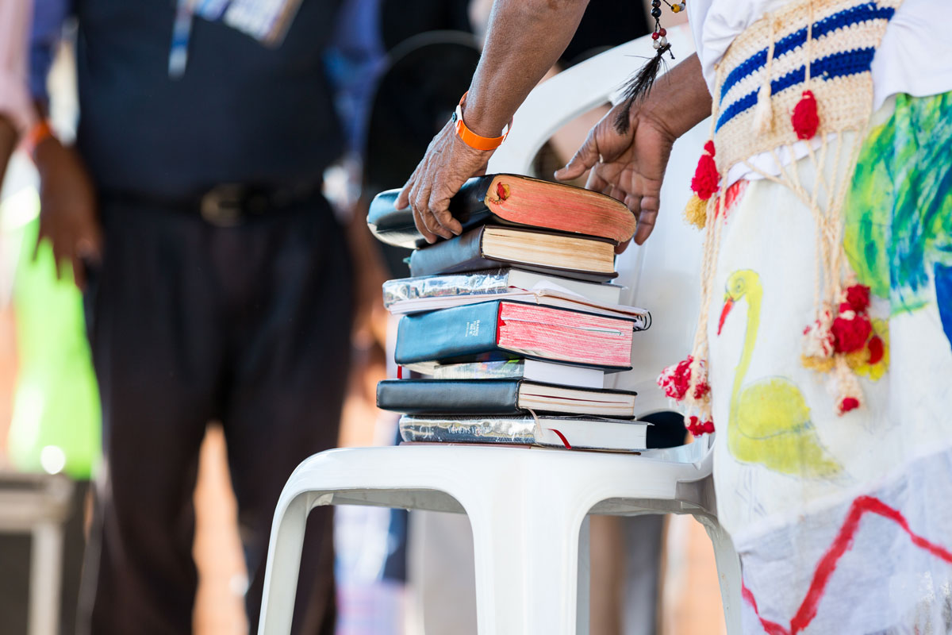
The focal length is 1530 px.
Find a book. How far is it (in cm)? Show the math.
Pixel: (511, 210)
Opposite edges: (368, 213), (627, 209)
Size in the image = √((627 - 368)² + (213 - 209)²) = 259 px
Actual size ≈ 25.0 cm
Distance from the camera = focal length × actual size / size in the image = 1530 × 25.0 / 259 = 147.7 cm
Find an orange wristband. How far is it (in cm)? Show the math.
Pixel: (472, 135)
Opposite edges: (453, 114), (498, 147)
Size in the image = √((498 - 453)² + (147 - 114)²) = 56 px
Actual size ≈ 5.3 cm
Distance from the camera = focal length × actual size / size in the image = 1530 × 5.3 / 56 = 144.8 cm
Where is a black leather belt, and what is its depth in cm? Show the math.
Pixel: (225, 202)
Opposite edges: (104, 200), (319, 192)
Size in the image = √((319 - 104)² + (200 - 192)²) = 215 px
Actual size ≈ 34.2 cm
Distance from the camera = focal length × actual size / size in the image = 1530 × 34.2 / 215 = 243.4 cm
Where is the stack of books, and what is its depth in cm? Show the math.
Pixel: (512, 319)
Opposite edges: (489, 176), (533, 444)
Size in the image = √((533 - 489)² + (444 - 176)²) = 272 px
Actual size ≈ 26.2 cm
Distance from the camera = focal length × actual size / size in the image = 1530 × 26.2 / 272 = 147.4 cm
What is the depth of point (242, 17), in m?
2.40
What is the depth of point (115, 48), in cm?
240.3
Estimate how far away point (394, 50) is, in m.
2.52
